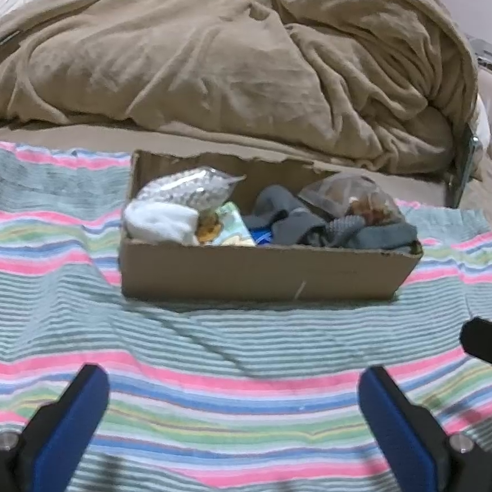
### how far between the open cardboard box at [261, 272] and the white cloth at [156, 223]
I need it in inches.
3.4 inches.

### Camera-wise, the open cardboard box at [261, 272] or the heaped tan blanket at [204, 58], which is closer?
The open cardboard box.

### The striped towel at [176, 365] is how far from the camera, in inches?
9.5 inches.

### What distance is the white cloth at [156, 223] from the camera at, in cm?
22.2 centimeters.

